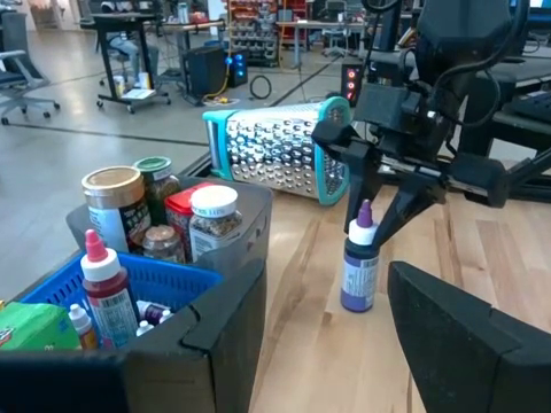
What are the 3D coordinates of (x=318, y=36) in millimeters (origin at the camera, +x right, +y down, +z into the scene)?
(582, -2288, 4974)

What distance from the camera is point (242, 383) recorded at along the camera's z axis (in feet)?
0.26

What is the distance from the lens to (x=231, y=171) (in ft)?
2.06

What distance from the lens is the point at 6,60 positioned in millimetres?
3715

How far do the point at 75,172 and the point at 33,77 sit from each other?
1.68 metres

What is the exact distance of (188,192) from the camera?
439mm

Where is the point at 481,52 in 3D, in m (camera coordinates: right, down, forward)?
(0.160, -0.120, 0.279)

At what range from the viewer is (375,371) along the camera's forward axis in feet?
1.03

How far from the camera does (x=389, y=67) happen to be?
0.99 metres

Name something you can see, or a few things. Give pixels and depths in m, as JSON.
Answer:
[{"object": "small bottle", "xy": [358, 273], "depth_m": 0.352}]

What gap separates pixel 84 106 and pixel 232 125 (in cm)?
434.3

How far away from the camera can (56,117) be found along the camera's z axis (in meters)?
3.93

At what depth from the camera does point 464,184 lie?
29.2 cm

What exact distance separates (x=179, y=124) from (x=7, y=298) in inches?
93.73

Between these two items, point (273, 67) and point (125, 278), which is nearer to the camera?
point (125, 278)

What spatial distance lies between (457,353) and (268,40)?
5.37 metres

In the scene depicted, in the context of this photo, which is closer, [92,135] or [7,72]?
[92,135]

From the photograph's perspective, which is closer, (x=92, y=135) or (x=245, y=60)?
(x=92, y=135)
